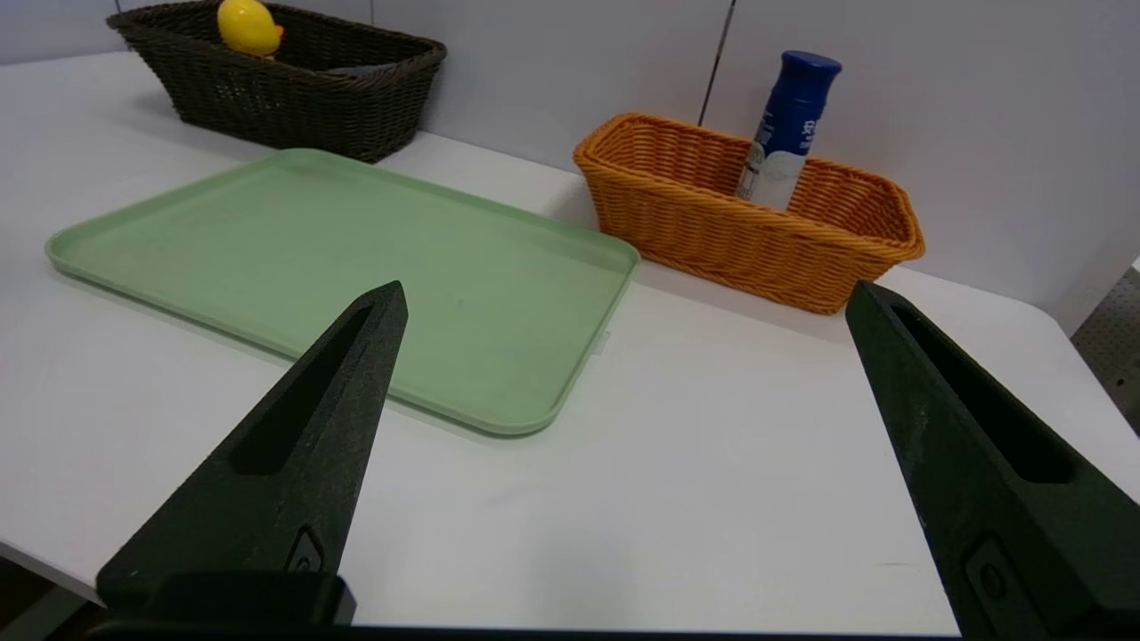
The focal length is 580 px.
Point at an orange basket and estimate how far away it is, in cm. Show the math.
Pixel: (726, 234)
Edges: (582, 171), (906, 259)
Apparent span = sqrt((906 - 582)^2 + (259 - 171)^2) = 336 px
Real span ≈ 25.6 cm
Depth = focal length * real span / apparent span = 580 * 25.6 / 336 = 44.2 cm
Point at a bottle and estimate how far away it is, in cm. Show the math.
Pixel: (785, 132)
Edges: (761, 120), (814, 138)
Apparent span = sqrt((814 - 761)^2 + (138 - 120)^2) = 56 px
Real span ≈ 4.5 cm
Depth = focal length * real span / apparent span = 580 * 4.5 / 56 = 46.6 cm
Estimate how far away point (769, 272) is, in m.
0.489
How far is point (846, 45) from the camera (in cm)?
53.3
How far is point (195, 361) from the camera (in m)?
0.340
